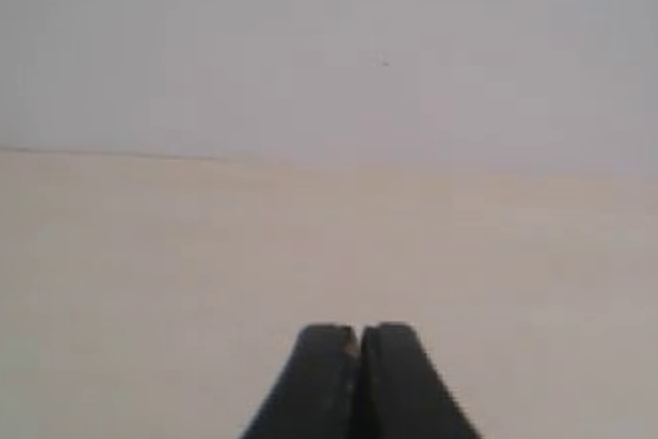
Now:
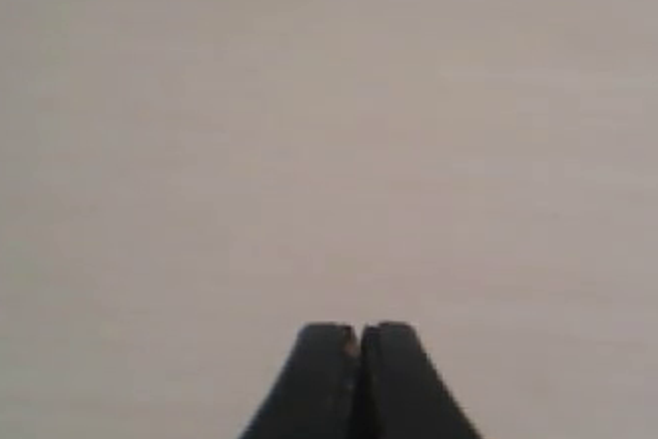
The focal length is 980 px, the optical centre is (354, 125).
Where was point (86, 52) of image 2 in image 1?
[97, 316]
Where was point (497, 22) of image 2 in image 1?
[502, 259]
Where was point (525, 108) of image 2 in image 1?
[534, 359]
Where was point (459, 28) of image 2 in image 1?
[465, 268]
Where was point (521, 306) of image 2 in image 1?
out of view
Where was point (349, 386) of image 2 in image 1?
on the gripper
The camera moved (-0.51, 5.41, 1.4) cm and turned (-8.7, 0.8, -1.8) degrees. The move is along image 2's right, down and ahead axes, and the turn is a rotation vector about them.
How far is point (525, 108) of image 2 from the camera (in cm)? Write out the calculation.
In image 1: (534, 359)
Lens distortion: small
With the camera's turn undone = (534, 359) rotated by (8.7, -0.8, 1.8) degrees = (511, 211)
Shift in y = 211 - 108 = 103 px
Pixels from centre = 211 - 125 = 86 px
Depth = (focal length · move down - pixels from centre · move ahead) / shift = (980 · 5.41 - 86 · 1.4) / 103 = (5301.8 - 120.4) / 103 = 5181.4 / 103 = 50.3 cm
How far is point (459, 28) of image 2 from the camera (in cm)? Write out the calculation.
In image 1: (465, 268)
Lens distortion: small
With the camera's turn undone = (465, 268) rotated by (8.7, -0.8, 1.8) degrees = (448, 121)
Shift in y = 121 - 28 = 93 px
Pixels from centre = 121 - 125 = -4 px
Depth = (focal length · move down - pixels from centre · move ahead) / shift = (980 · 5.41 - (-4) · 1.4) / 93 = (5301.8 - (-5.6)) / 93 = 5307.4 / 93 = 57.1 cm
